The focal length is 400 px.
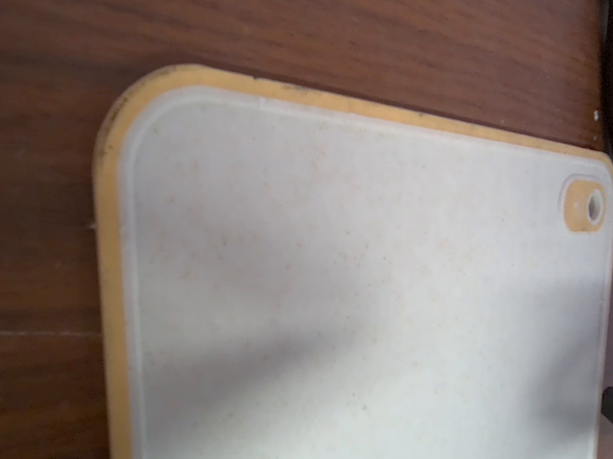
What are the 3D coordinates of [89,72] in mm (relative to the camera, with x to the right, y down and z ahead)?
(-47, -31, 88)

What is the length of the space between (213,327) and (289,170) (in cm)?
4.5

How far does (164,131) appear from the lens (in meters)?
0.09

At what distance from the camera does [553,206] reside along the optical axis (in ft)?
0.62

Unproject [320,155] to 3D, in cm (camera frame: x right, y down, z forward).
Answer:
(0.4, -1.9, 11.7)

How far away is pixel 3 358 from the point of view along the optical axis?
80 millimetres

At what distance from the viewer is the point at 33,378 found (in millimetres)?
83

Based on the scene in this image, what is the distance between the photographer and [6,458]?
0.08 m

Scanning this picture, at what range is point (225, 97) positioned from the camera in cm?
10.1

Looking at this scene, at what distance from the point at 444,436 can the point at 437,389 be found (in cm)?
2.0

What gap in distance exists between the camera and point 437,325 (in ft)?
0.49

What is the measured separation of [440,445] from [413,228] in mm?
83

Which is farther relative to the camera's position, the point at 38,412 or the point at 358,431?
the point at 358,431

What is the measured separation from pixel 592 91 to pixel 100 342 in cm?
24.4

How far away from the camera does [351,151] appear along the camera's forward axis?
0.403ft

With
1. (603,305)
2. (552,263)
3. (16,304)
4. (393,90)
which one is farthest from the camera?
(603,305)

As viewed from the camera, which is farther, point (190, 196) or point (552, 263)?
point (552, 263)

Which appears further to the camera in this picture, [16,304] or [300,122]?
[300,122]

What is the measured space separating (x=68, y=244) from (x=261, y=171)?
49mm

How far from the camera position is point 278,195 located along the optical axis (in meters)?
0.11

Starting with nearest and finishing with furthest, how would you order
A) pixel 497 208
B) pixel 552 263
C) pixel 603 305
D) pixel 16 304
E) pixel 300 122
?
pixel 16 304
pixel 300 122
pixel 497 208
pixel 552 263
pixel 603 305

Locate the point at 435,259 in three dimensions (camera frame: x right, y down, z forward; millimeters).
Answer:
(47, 11, 146)

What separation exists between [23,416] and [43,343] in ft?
0.05
